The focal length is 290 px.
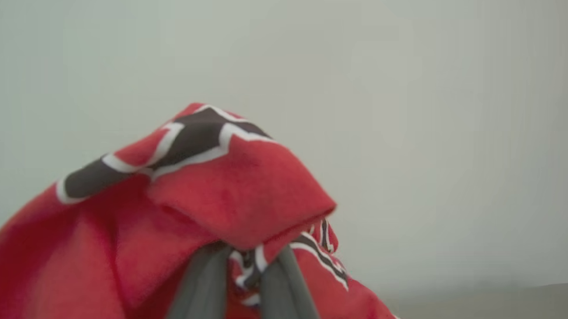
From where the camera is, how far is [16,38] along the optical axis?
383mm

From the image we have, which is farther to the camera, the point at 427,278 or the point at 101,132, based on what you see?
the point at 427,278

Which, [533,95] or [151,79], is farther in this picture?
[533,95]

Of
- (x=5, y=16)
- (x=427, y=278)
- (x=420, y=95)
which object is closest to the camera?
(x=5, y=16)

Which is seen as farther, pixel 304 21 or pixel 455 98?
pixel 455 98

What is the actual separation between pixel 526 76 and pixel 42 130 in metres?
0.914

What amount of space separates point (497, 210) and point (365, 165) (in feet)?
1.165

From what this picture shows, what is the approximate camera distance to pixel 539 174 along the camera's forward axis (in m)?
0.692

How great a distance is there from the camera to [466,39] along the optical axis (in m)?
0.579

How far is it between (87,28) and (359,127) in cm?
48.4

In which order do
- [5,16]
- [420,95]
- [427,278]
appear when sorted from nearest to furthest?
[5,16] < [420,95] < [427,278]

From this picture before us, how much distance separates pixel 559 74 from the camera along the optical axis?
649 millimetres

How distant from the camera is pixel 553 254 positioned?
76.3cm

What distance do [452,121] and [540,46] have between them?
0.241 meters

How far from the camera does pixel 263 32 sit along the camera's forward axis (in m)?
0.480

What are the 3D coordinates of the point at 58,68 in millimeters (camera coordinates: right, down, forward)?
(-350, -143, 406)

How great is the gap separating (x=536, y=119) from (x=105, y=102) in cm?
85.6

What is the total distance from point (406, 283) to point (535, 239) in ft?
1.178

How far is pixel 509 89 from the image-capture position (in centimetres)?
62.4

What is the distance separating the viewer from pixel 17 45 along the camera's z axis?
384 mm

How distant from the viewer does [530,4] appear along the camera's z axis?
59.7 centimetres

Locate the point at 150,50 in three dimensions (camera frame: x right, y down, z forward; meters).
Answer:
(-0.213, -0.175, 0.439)

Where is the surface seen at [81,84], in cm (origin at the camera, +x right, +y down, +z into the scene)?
(-31.9, -12.0, 41.8)
